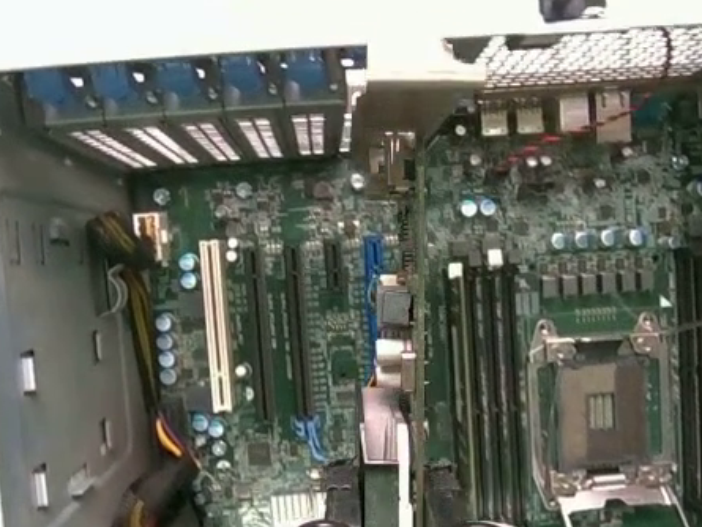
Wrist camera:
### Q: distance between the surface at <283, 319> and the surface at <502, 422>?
12.7cm

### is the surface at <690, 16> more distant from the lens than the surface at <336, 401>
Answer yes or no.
no

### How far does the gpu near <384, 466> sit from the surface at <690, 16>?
15.1cm

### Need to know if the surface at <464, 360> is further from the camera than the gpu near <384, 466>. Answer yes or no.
yes

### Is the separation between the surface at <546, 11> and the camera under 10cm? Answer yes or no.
no

